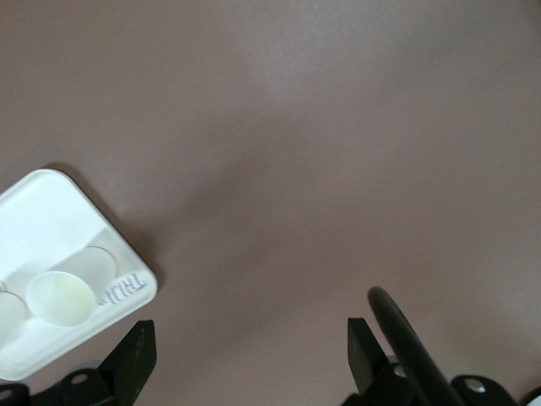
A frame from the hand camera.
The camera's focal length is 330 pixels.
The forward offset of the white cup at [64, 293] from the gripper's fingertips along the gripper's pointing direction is 21 cm.
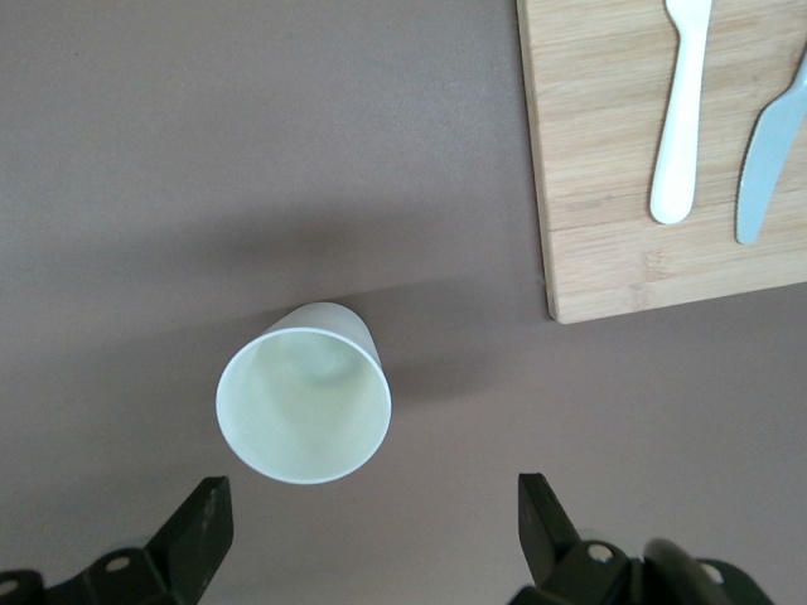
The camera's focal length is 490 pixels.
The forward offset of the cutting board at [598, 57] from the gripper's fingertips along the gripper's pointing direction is 10 cm.
